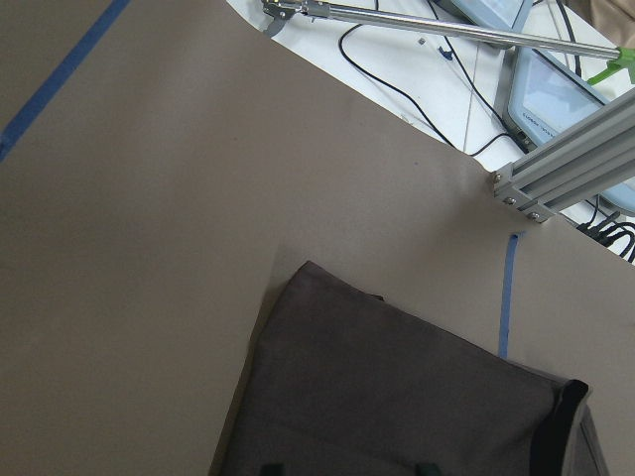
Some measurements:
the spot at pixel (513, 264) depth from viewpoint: 44.2cm.
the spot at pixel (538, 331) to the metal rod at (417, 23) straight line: 42.7cm.
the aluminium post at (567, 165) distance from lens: 40.4cm.
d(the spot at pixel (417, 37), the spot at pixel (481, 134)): 17.4cm.
